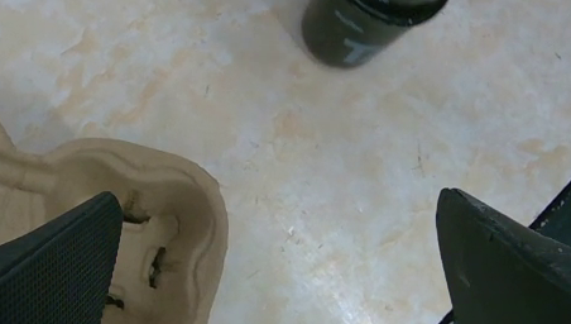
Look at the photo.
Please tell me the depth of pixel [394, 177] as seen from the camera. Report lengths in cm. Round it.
42

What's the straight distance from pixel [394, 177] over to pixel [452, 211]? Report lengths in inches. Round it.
11

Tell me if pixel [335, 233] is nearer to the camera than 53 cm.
yep

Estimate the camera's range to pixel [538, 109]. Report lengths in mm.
481

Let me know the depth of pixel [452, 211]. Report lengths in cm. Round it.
14

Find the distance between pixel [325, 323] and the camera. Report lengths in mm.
368

